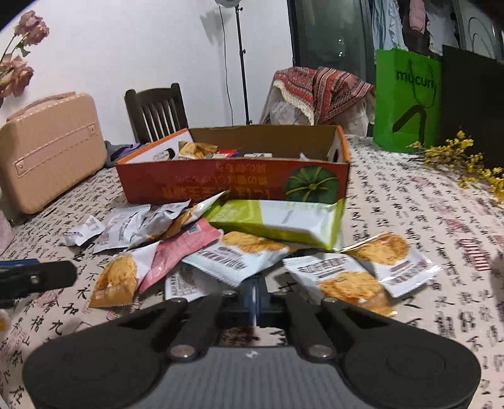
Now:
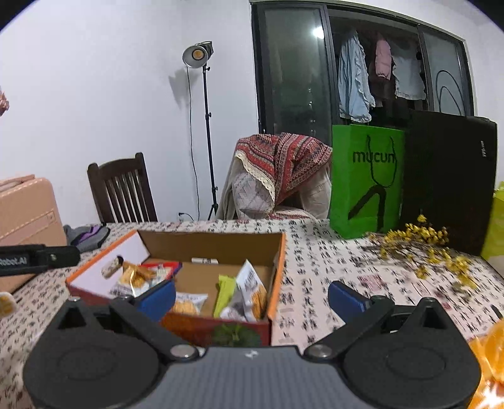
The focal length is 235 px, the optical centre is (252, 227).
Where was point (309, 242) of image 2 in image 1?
[356, 149]
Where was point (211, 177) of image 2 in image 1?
[246, 109]
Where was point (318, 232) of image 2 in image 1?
[363, 143]
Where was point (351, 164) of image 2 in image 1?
[394, 82]
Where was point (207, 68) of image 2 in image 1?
[240, 8]
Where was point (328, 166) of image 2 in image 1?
[365, 101]
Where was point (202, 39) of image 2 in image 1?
out of view
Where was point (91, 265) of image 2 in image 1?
[141, 153]
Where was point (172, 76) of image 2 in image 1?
[203, 16]
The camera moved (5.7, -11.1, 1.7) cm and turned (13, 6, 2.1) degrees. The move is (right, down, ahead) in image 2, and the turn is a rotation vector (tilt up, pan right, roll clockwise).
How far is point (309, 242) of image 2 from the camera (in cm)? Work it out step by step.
Same point in image 1: (356, 149)
Lens distortion: too large to triangulate
Estimated depth ≈ 54.0 cm
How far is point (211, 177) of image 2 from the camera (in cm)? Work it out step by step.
Same point in image 1: (246, 109)
Lens distortion: too large to triangulate
Estimated depth ≈ 177.2 cm
